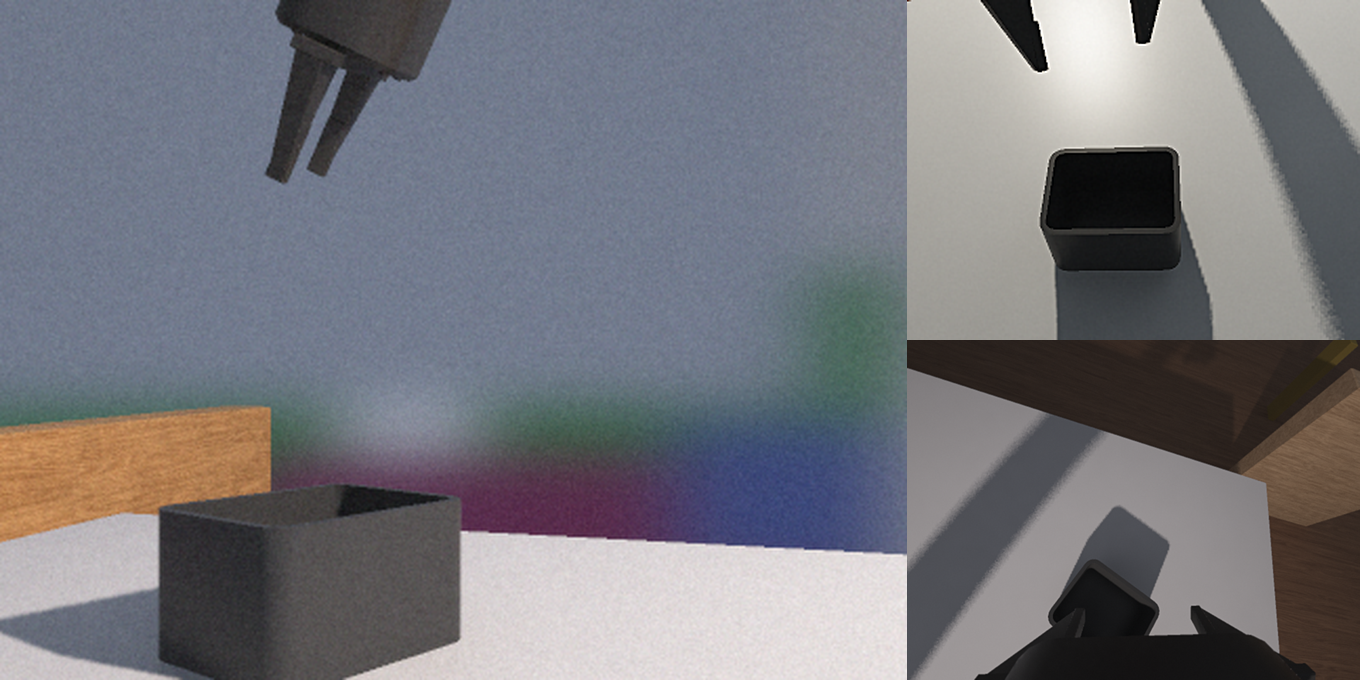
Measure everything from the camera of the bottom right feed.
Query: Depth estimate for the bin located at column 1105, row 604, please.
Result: About 13.8 inches.
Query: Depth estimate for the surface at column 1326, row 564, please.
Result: About 66.6 inches.
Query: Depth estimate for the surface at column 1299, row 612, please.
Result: About 58.6 inches.
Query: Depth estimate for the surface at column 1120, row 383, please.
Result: About 73.2 inches.
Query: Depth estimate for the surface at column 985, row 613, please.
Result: About 12.2 inches.
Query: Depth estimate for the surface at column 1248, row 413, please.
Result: About 84.1 inches.
